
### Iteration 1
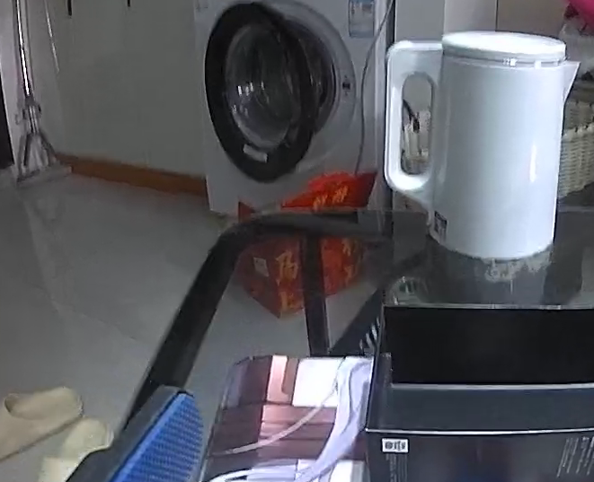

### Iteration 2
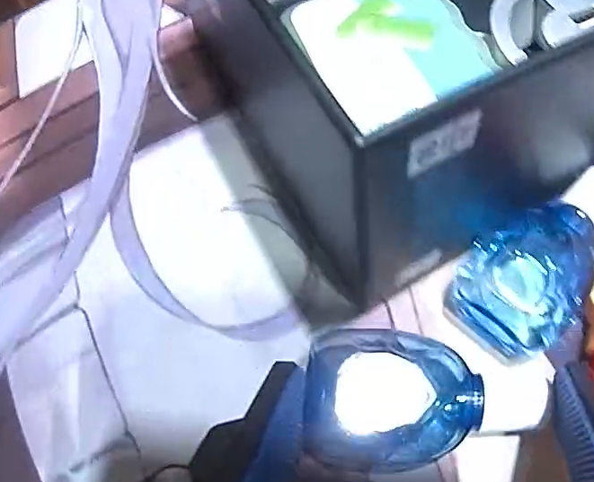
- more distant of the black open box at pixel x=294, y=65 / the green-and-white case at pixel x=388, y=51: The green-and-white case.
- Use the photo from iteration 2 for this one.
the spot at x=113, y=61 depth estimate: 0.2 meters.
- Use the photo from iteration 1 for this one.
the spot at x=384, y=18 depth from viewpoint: 1.2 meters.
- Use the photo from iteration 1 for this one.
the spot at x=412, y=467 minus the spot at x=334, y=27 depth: -1.0 meters.
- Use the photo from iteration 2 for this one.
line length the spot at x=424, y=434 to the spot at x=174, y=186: 0.1 meters.
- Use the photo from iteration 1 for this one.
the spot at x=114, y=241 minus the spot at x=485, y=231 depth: 1.2 meters.
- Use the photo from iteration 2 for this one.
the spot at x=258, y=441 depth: 0.1 meters.
